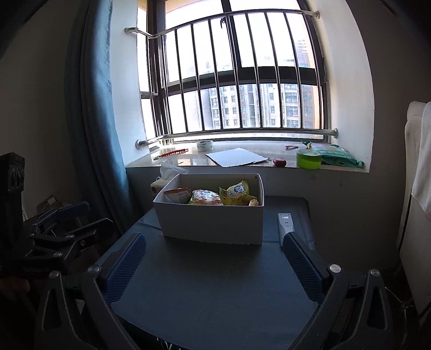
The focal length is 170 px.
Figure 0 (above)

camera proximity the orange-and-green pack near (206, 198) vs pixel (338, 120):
The orange-and-green pack near (206, 198)
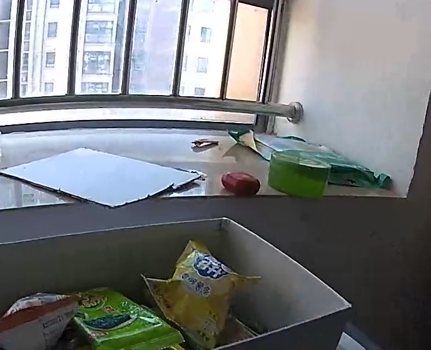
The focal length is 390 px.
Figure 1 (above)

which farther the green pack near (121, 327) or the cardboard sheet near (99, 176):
The cardboard sheet
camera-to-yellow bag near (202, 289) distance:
14 inches
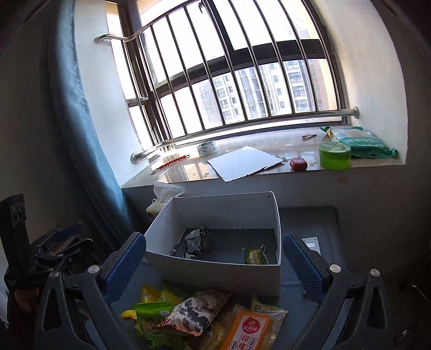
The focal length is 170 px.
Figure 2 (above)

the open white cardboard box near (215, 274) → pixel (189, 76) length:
38 inches
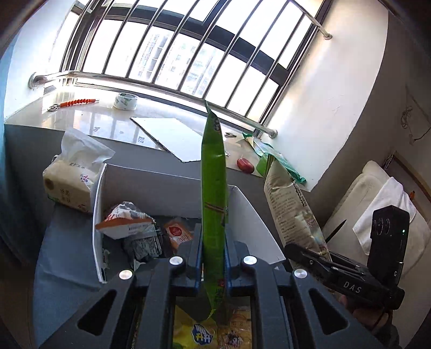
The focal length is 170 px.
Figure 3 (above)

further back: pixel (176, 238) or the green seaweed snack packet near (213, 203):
Pixel (176, 238)
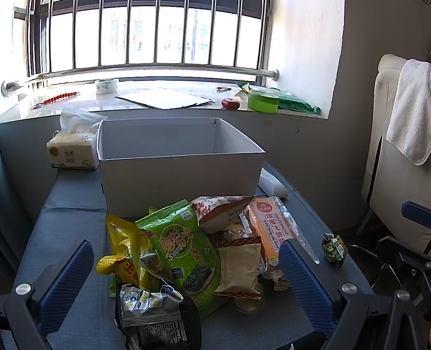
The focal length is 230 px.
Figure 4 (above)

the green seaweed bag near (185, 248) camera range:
11 inches
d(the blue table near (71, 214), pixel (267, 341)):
15 inches
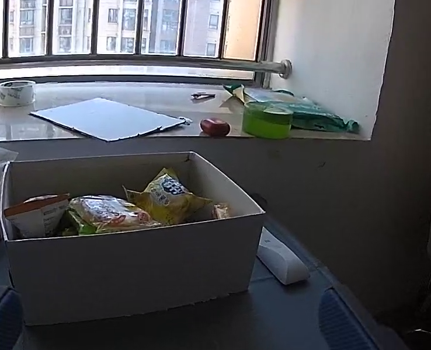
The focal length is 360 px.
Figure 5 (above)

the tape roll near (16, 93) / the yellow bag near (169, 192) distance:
20 inches
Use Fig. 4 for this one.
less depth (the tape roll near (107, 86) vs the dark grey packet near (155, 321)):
The dark grey packet
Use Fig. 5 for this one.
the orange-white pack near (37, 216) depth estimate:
15 inches
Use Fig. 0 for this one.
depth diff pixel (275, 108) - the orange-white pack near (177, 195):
15 inches
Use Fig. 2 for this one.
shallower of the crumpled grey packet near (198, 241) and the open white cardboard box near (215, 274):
The open white cardboard box
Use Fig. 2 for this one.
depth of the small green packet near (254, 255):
12 inches
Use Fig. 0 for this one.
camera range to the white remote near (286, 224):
17 inches
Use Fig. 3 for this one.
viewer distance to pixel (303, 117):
29 inches
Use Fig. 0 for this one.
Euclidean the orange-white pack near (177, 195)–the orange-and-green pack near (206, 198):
4 inches
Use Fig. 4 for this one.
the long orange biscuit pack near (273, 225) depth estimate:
13 inches
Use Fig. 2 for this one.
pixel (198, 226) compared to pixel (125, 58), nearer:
Pixel (198, 226)
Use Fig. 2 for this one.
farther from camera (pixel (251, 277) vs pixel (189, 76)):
Pixel (189, 76)
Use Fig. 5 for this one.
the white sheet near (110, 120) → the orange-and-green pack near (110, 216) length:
13 inches
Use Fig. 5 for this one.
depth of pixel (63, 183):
19 inches
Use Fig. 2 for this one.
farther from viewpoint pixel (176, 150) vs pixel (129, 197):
Pixel (176, 150)
